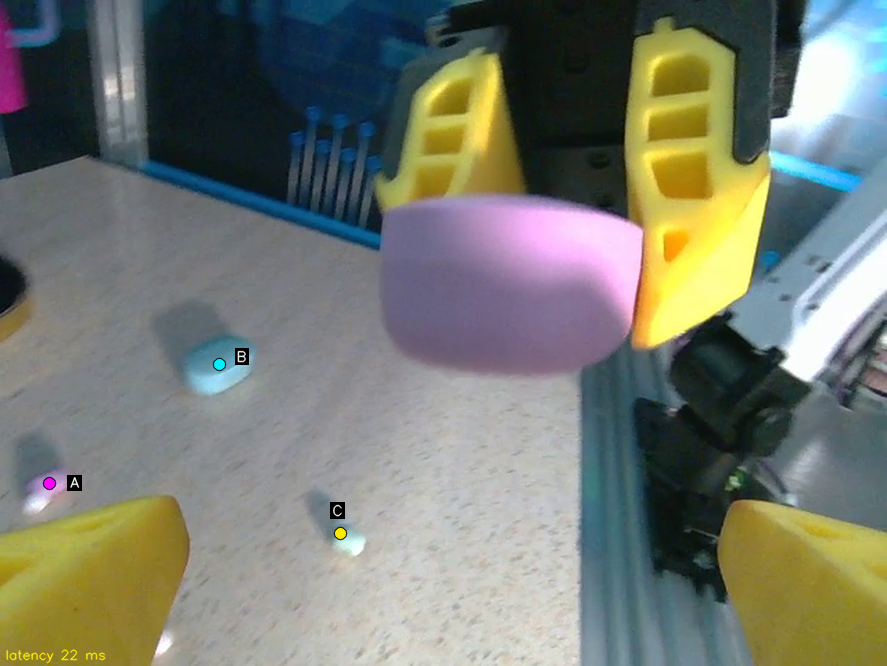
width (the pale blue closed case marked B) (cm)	5.7
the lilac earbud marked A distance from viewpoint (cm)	31.9
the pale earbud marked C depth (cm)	34.0
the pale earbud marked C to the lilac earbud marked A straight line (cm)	17.5
